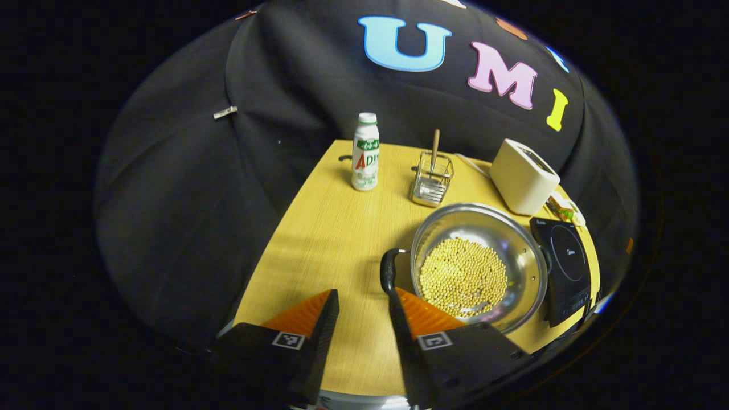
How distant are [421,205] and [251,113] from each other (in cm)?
70.7

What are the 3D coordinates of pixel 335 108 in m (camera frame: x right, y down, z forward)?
(-0.120, -0.417, 0.576)

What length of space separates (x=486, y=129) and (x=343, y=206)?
69.7 cm

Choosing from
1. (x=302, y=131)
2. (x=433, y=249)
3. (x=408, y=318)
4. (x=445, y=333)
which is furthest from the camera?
(x=302, y=131)

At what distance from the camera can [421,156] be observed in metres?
0.404

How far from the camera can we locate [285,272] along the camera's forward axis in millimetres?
260

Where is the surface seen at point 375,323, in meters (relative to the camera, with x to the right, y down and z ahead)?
(0.010, 0.187, 0.216)

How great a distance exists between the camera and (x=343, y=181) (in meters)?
0.453

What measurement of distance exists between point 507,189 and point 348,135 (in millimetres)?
597

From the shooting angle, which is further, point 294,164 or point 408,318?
point 294,164

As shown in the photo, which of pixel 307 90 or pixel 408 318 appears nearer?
pixel 408 318

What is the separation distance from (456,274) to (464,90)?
2.304ft

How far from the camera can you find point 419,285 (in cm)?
25.9

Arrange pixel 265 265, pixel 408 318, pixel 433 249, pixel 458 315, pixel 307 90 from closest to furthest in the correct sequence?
pixel 408 318
pixel 458 315
pixel 265 265
pixel 433 249
pixel 307 90

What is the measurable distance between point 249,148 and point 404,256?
2.224 ft

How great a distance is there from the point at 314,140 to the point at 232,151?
1.084 feet

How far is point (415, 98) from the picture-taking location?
541 mm

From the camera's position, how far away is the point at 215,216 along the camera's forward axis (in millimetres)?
456

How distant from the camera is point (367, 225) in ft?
1.169

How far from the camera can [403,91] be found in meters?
0.524

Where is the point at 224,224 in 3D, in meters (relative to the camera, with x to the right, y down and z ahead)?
(-0.503, 0.063, 0.497)

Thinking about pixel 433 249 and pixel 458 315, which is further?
pixel 433 249

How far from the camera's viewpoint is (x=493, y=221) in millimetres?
311
